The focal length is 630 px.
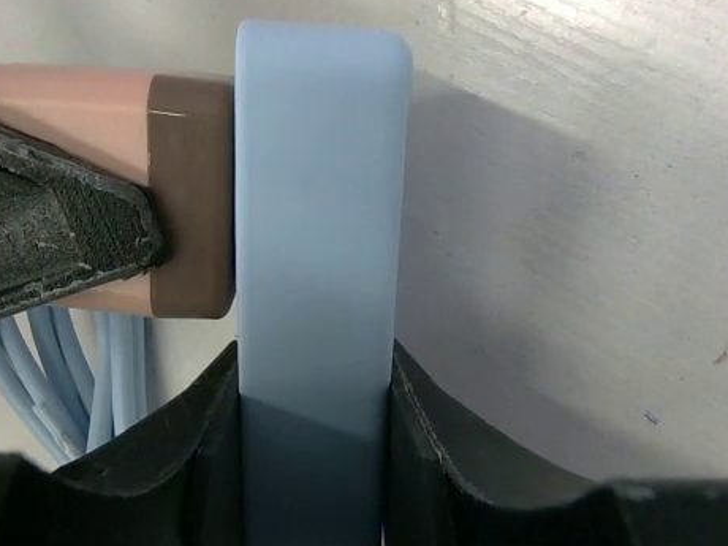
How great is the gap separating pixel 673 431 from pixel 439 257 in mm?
60

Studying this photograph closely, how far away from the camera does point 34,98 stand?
3.59 inches

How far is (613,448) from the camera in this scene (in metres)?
0.132

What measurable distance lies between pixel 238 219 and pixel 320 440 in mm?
40

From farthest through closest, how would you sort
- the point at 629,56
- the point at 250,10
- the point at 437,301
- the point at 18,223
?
the point at 250,10 → the point at 437,301 → the point at 629,56 → the point at 18,223

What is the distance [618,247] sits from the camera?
0.128 metres

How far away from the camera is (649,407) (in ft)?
0.418

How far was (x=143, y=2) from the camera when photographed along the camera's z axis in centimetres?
19.7

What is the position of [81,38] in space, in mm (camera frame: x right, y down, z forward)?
(-102, -84, 217)

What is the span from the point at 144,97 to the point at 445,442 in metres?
0.067

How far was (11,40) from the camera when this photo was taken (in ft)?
0.799

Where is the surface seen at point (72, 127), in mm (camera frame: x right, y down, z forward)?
(-45, -22, 92)

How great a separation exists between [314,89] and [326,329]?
0.125 feet

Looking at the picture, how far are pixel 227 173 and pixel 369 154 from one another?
23 millimetres

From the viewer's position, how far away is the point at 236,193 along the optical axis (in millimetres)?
97

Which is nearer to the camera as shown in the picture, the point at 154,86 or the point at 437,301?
the point at 154,86

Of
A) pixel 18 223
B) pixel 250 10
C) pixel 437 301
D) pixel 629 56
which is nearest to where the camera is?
pixel 18 223

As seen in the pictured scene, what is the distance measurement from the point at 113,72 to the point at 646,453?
0.123 m

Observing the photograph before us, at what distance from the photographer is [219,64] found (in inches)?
7.16

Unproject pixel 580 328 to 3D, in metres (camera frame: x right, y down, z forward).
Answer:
(0.045, 0.012, 0.133)

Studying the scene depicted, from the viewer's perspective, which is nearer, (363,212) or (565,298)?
(363,212)

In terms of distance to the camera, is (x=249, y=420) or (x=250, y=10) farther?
(x=250, y=10)

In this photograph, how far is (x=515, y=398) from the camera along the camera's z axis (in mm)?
143
